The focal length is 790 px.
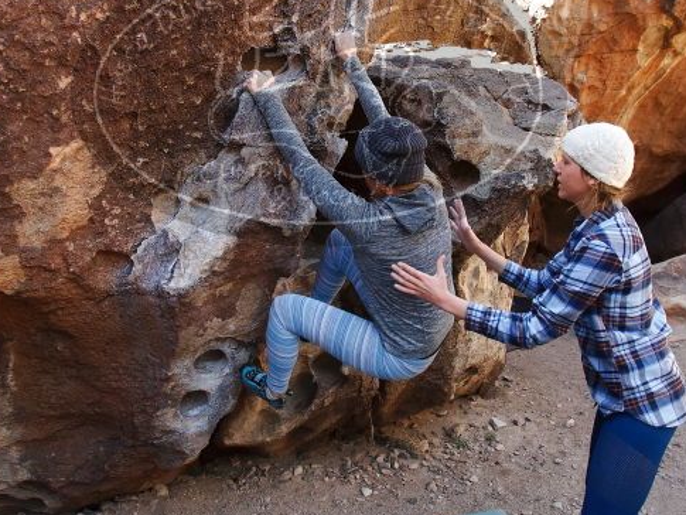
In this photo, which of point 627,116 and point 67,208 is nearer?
point 67,208

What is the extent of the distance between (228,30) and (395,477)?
6.36 feet

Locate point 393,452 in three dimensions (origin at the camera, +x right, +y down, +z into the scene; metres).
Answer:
(0.22, 0.85, 3.49)

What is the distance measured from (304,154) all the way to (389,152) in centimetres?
29

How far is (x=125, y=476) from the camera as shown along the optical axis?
2.97 m

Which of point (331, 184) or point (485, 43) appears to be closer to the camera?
point (331, 184)

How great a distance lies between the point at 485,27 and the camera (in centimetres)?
498

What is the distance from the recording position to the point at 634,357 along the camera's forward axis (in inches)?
81.4

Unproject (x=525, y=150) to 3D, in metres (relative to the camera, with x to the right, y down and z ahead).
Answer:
(0.70, -0.41, 3.09)

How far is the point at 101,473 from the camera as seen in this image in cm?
291

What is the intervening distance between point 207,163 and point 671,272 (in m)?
3.85

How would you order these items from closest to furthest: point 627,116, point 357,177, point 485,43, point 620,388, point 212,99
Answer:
1. point 620,388
2. point 212,99
3. point 357,177
4. point 485,43
5. point 627,116

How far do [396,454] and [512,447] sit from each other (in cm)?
54

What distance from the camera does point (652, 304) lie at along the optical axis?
212 centimetres

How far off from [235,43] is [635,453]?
1653 millimetres

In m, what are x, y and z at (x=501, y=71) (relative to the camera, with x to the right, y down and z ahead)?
(0.70, -0.82, 3.51)

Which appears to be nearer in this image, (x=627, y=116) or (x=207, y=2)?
(x=207, y=2)

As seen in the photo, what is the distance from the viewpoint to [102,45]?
2227mm

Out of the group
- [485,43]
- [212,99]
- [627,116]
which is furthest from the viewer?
[627,116]

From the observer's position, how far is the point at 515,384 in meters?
4.18

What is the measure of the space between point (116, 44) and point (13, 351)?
41.7 inches

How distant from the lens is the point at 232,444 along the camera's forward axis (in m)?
3.11

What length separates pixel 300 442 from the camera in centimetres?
339
